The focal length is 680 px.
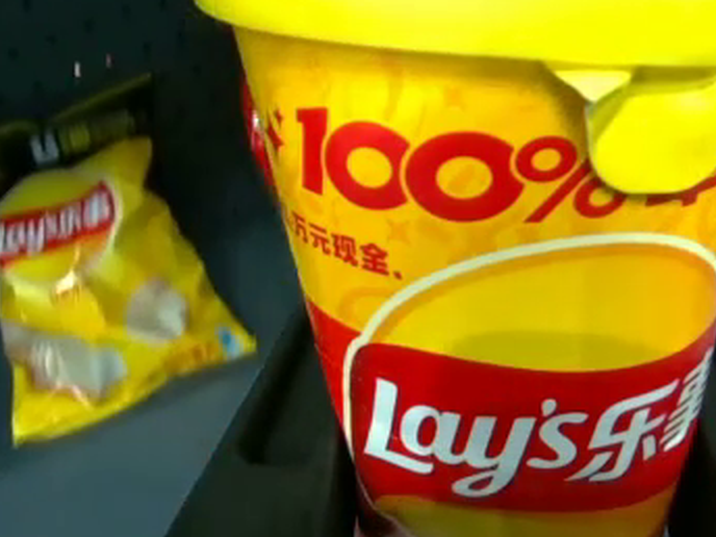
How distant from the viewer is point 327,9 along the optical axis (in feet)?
0.176

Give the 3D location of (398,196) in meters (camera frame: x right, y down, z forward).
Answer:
(0.004, -0.006, 0.061)

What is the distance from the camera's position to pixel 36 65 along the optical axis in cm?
49.6

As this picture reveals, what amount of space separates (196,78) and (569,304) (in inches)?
19.78

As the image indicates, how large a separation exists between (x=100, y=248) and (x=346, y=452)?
0.406m

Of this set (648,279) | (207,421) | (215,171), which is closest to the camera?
(648,279)

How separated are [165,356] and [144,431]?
0.052 m

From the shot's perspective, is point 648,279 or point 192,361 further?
point 192,361

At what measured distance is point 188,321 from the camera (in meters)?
0.479

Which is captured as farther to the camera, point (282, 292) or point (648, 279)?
point (282, 292)

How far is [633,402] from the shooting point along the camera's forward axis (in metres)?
0.067

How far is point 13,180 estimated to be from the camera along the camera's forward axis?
0.491m

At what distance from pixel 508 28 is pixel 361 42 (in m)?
0.012

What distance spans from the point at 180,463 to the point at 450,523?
398mm

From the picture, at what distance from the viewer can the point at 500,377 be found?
0.066 metres

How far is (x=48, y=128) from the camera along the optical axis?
19.63 inches

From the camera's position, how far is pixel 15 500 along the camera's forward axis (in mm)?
464

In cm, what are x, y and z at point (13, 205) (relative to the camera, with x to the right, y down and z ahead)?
(-22.4, -4.1, 47.8)

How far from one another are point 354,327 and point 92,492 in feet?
1.426

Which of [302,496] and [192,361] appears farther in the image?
[192,361]

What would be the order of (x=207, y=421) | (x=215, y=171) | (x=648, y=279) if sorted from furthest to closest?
(x=215, y=171) → (x=207, y=421) → (x=648, y=279)

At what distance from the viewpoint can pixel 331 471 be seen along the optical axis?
79mm

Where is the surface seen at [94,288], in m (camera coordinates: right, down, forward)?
(-0.165, 0.013, 0.455)
